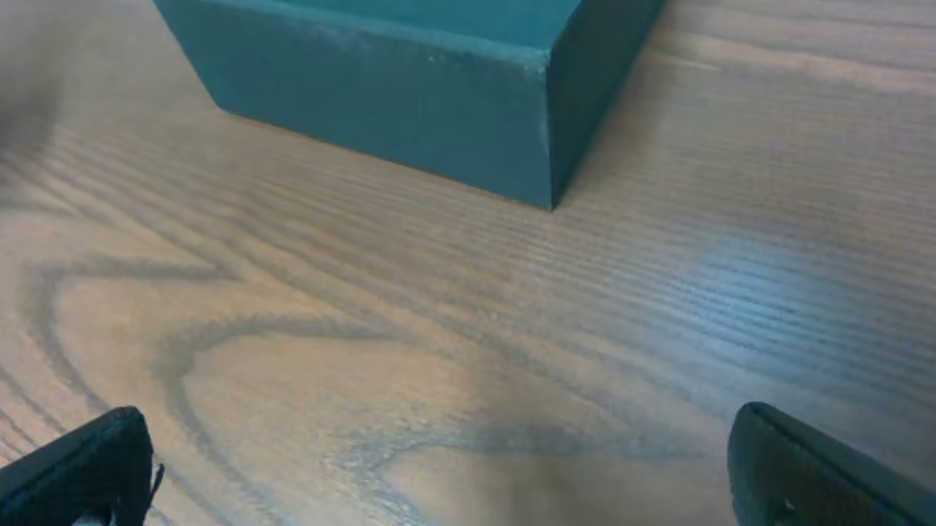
The box seen at (418, 33) — how much sideways and how much up or down to line up? Roughly is fine.
left by 1 cm, up by 5 cm
What's the depth to the box seen at (418, 33)? Roughly is fine.
around 21 cm
